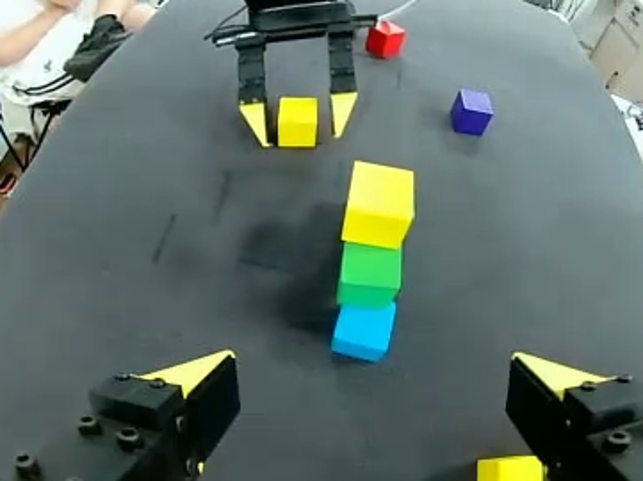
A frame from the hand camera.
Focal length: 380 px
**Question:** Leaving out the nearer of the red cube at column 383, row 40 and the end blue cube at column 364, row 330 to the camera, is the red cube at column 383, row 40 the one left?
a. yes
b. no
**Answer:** a

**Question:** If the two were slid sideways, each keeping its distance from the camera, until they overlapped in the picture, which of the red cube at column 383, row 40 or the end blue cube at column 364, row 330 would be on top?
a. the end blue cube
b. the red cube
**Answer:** a

